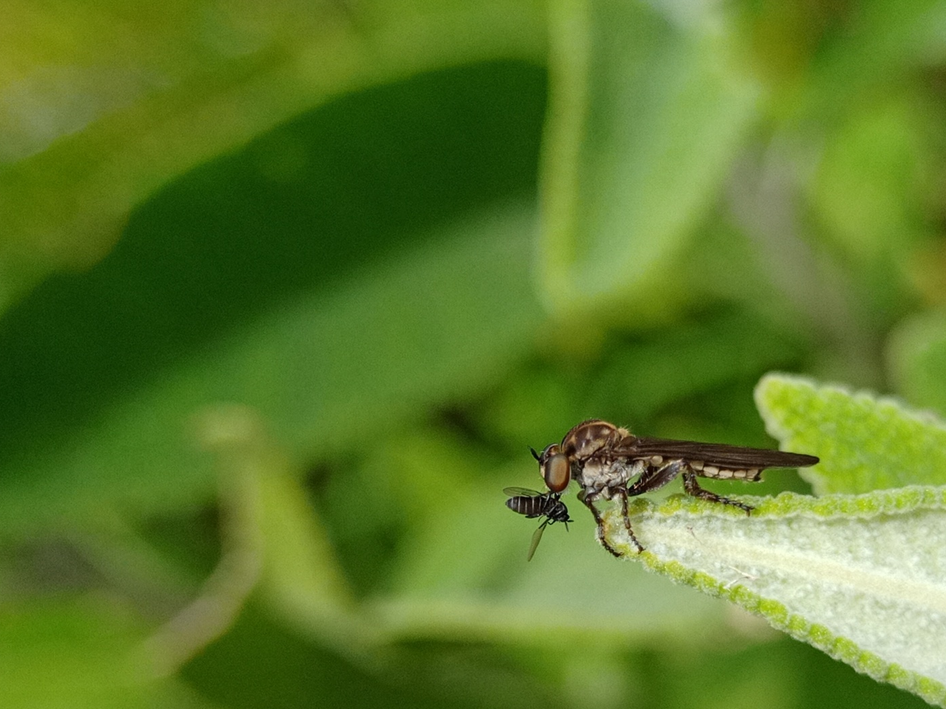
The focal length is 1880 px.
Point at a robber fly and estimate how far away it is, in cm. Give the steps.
Location: (647, 469)
Endpoints: (508, 502), (818, 461)
Size in the image = √((818 − 508)² + (502 − 461)²) = 313 px
Physical size ≈ 1.5 cm
Depth = focal length × physical size ÷ size in the image = 1880 × 1.5 ÷ 313 = 9.0 cm
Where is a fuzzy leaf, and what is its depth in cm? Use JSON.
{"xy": [898, 444], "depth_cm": 7.0}
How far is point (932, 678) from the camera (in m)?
0.064
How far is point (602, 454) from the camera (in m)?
0.089
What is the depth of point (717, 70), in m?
0.109
